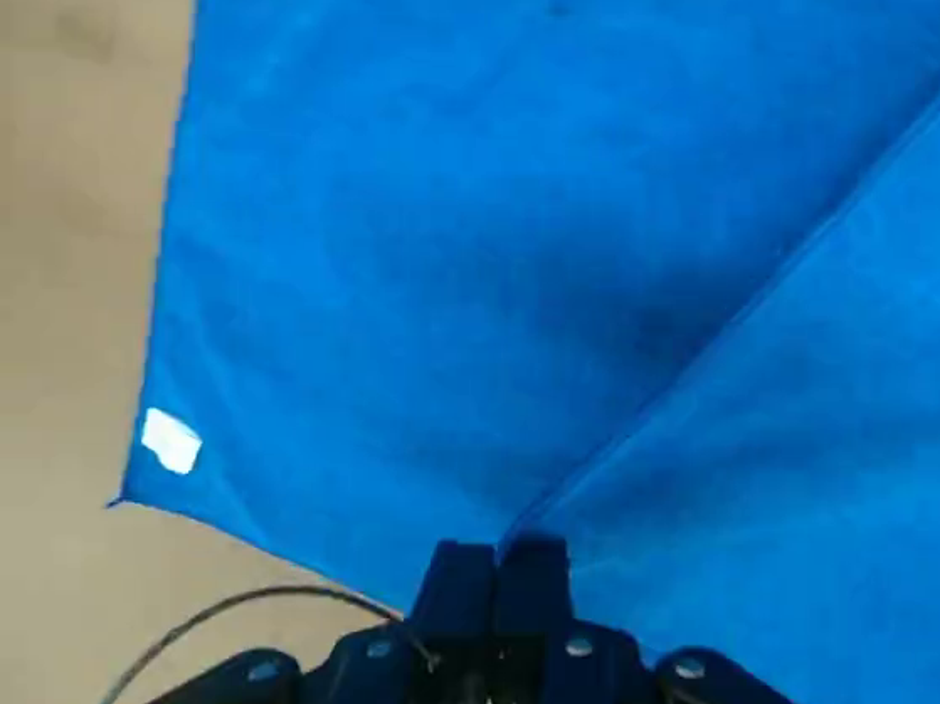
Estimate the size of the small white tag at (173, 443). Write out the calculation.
Physical size ~ 3.2 cm
Edges: (143, 429), (196, 455)
Apparent size = sqrt((196 - 143)**2 + (455 - 429)**2) = 59 px
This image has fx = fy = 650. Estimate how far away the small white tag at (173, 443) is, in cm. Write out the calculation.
Distance = focal length * physical size / apparent size = 650 * 3.2 / 59 = 35.3 cm
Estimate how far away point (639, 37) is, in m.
0.242
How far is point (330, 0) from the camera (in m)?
0.259
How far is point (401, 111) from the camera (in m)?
0.267
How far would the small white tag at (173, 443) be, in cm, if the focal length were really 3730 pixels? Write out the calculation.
Distance = focal length * physical size / apparent size = 3730 * 3.2 / 59 = 202.3 cm
